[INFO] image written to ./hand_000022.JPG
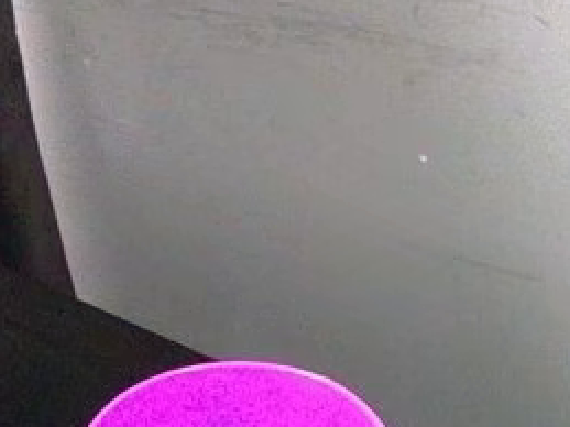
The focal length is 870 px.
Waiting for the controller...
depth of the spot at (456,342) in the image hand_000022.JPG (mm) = 838
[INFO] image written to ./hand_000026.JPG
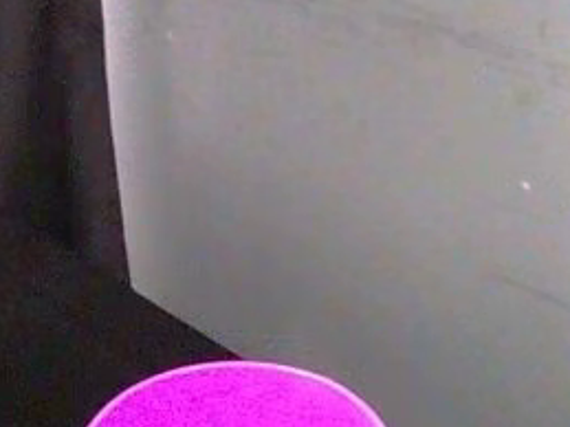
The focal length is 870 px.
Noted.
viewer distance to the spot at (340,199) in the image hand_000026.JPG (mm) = 848
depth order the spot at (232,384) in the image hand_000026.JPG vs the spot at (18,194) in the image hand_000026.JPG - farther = spot at (18,194) in the image hand_000026.JPG
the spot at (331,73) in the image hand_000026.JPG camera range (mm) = 801
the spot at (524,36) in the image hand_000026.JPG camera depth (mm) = 679
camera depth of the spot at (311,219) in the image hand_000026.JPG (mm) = 879
